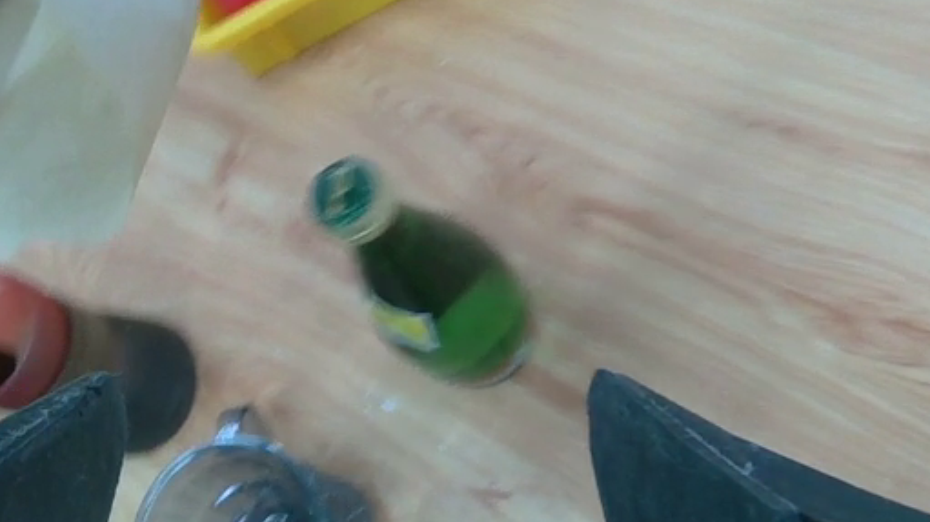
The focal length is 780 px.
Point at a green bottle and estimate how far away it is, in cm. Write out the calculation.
Pixel: (446, 293)
Edge pixels: (377, 327), (453, 223)
Size in the image = √((453 − 377)² + (327 − 223)²) = 129 px
Physical size ≈ 5.4 cm
Distance = focal length × physical size ÷ size in the image = 780 × 5.4 ÷ 129 = 32.7 cm
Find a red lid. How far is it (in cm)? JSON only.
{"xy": [2, 322], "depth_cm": 39.6}
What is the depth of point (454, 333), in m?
0.332
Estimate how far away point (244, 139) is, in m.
0.536
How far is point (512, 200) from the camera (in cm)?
44.4
